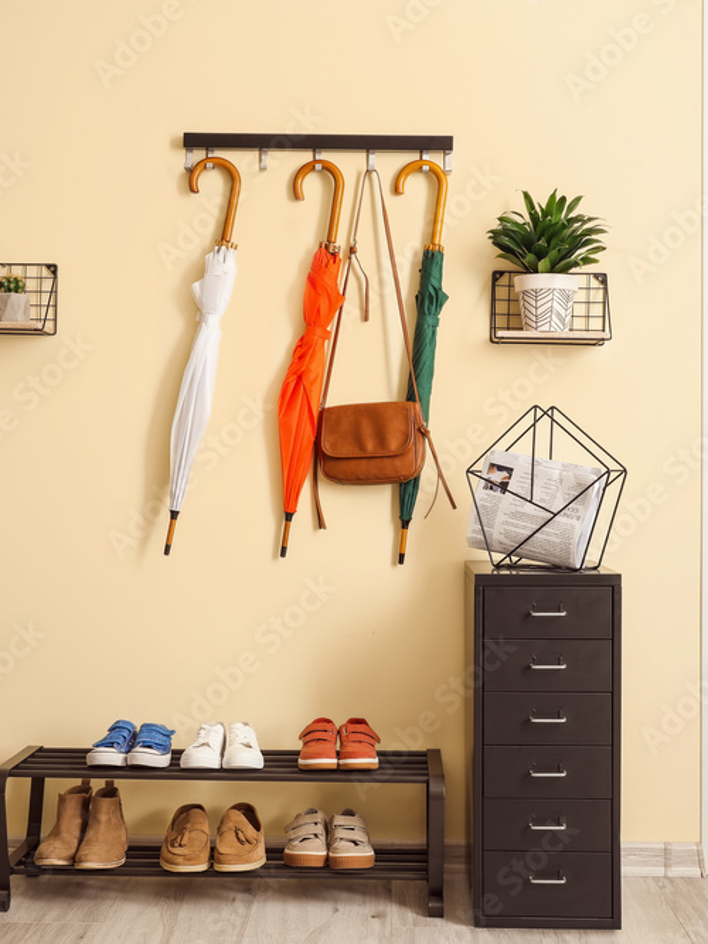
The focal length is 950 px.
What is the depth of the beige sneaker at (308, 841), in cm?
215.4
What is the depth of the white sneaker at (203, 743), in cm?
213.7
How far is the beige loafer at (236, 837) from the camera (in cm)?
215.6
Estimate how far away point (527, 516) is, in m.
2.094
